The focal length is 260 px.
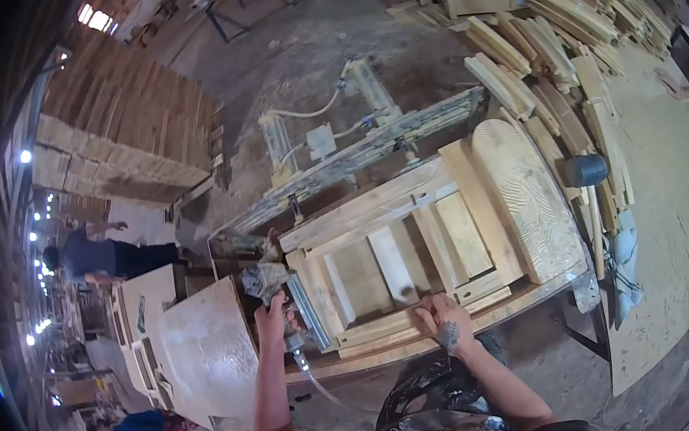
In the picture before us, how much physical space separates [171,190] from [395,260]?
214.3 cm

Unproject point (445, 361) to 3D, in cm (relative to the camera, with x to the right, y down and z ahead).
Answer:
(23.1, 34.0, 50.8)

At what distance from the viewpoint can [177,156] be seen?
1651 millimetres

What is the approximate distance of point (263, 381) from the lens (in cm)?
38.8

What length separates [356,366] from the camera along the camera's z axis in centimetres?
54.4

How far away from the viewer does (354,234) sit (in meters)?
0.656

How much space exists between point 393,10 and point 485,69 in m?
1.755

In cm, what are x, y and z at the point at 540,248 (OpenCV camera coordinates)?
(41.6, 6.8, 44.2)

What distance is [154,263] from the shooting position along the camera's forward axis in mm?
1897

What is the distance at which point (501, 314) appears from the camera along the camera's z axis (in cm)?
45.9

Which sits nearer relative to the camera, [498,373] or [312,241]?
[498,373]

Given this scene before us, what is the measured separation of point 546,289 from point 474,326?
182 millimetres

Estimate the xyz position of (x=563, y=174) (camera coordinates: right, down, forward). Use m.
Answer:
(0.483, -0.098, 0.427)

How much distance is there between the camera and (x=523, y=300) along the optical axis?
442mm

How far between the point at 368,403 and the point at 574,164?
1.647m

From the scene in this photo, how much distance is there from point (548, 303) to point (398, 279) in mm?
967

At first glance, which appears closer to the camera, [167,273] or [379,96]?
[379,96]

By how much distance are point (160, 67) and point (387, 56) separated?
1.884 metres

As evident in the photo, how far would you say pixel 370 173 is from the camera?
151.5cm

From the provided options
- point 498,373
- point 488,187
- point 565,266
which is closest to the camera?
point 498,373

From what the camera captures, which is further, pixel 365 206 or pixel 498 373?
pixel 365 206

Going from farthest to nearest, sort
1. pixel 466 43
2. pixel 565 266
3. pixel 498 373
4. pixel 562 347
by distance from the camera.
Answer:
pixel 562 347 > pixel 466 43 > pixel 565 266 > pixel 498 373

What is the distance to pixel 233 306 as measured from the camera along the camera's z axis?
708 millimetres
